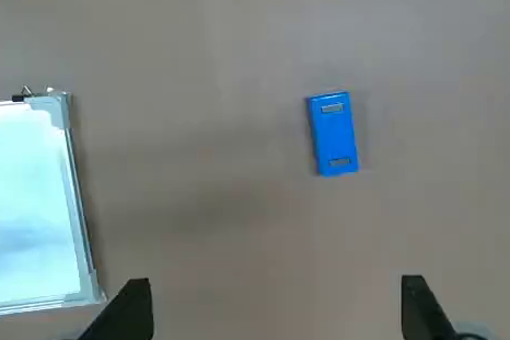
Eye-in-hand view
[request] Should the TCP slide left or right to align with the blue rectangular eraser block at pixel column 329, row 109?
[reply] Hmm, right.
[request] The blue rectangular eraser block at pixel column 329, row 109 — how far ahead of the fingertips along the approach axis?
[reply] Approx. 40.8 cm.
